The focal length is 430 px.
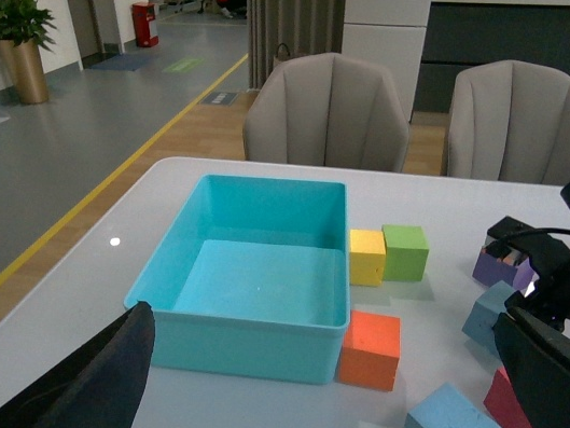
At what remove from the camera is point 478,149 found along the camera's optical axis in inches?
40.92

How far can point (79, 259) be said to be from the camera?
690 millimetres

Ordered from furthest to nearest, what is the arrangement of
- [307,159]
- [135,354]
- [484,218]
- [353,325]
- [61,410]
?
[307,159]
[484,218]
[353,325]
[135,354]
[61,410]

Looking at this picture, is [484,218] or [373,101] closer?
[484,218]

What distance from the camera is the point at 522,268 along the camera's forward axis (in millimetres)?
582

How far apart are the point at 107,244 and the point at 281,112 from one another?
0.53 meters

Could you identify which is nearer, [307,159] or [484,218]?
[484,218]

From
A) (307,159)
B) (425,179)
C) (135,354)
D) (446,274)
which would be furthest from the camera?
(307,159)

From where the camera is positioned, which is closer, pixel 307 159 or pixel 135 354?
pixel 135 354

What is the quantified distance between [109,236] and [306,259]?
13.71 inches

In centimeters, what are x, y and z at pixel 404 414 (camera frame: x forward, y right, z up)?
(45.4, 12.9, -21.6)

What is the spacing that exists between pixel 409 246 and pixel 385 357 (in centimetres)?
20.7

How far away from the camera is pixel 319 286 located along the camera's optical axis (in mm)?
626

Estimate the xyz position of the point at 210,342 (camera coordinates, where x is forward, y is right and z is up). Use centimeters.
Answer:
(45.7, -8.0, -13.8)

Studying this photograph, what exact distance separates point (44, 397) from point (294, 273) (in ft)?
1.94

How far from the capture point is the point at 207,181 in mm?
710

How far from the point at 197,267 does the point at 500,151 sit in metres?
0.80

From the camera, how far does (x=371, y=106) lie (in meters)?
1.03

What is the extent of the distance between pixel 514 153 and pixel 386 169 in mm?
313

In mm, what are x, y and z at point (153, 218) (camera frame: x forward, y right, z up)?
(801, -245, -8)

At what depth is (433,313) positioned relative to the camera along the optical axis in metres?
0.59

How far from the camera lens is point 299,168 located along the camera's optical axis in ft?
3.30

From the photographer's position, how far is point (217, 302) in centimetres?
59.5
